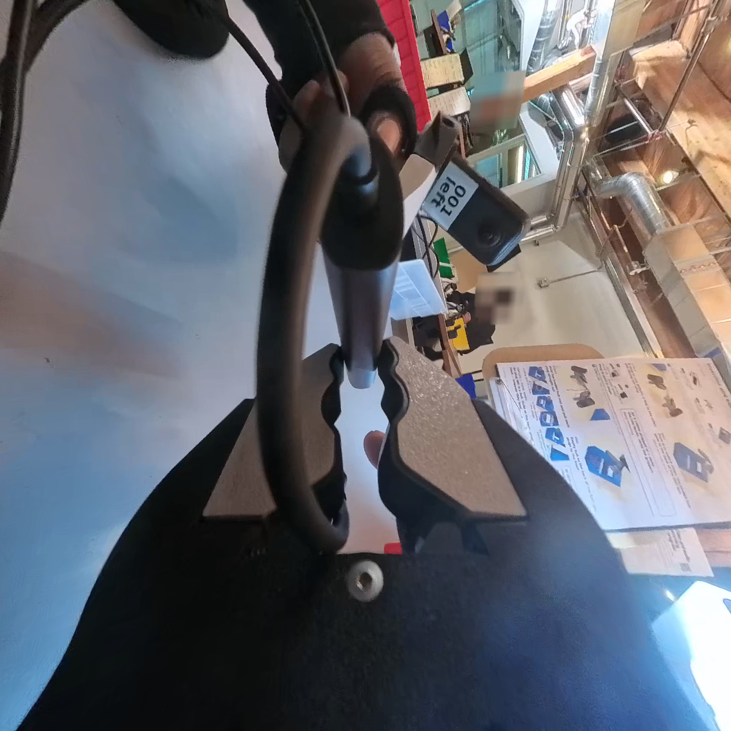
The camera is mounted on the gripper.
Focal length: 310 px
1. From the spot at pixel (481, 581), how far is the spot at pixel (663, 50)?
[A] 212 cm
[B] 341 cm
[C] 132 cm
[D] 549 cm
D
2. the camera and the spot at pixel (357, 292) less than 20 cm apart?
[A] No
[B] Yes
B
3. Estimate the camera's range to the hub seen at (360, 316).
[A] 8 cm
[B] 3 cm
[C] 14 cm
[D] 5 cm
A
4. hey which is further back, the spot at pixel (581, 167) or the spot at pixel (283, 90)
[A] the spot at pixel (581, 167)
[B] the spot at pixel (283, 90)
A
